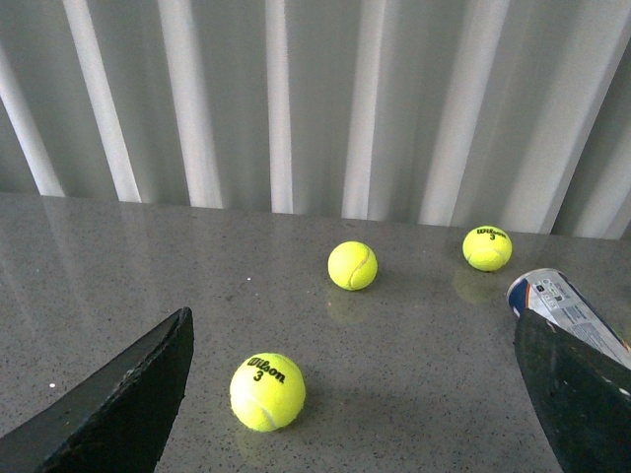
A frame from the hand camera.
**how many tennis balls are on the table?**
There are three tennis balls.

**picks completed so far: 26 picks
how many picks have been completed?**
26 picks

**Estimate the camera's range to point column 546, row 322. [inches]**
3.6in.

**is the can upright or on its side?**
on its side

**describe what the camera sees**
Yellow-green tennis balls and a silver and blue can on a dark speckled surface, with a pale curtain behind and dark gripper fingers at the bottom edges.

**depth from camera for the ball near column 267, row 391
[inches]**
13.0in.

